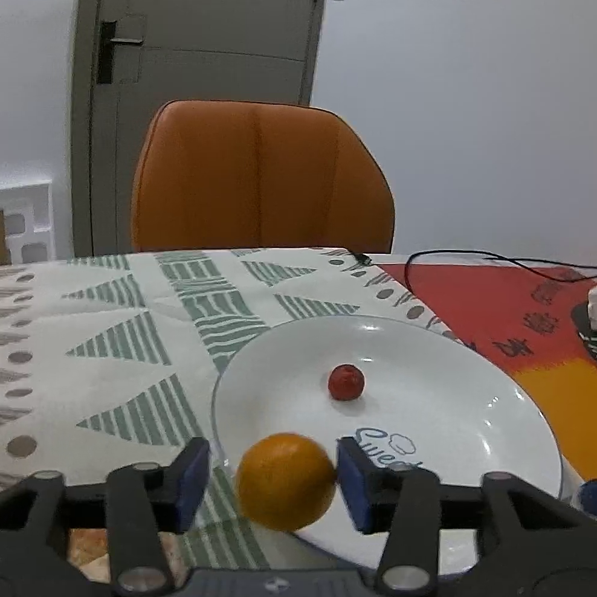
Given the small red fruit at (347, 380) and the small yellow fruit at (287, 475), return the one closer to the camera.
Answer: the small yellow fruit
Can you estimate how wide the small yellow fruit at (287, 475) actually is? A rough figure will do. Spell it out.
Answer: three centimetres
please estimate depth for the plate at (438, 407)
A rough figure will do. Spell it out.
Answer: thirty centimetres
